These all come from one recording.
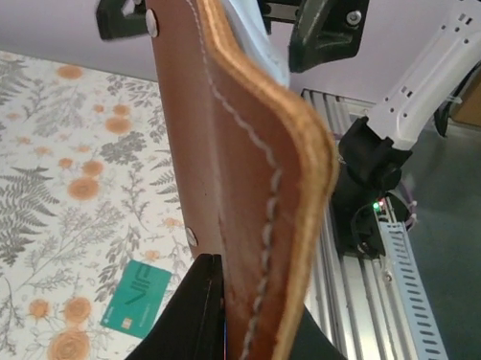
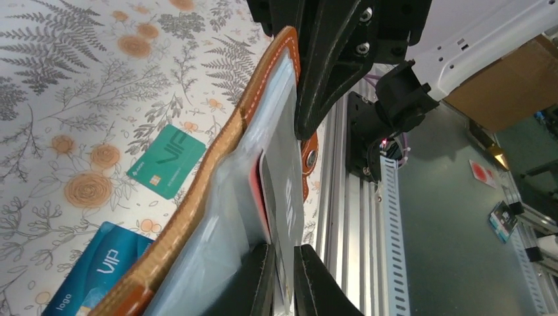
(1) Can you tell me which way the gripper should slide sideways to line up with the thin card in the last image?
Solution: left
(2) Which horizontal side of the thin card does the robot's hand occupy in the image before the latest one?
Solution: right
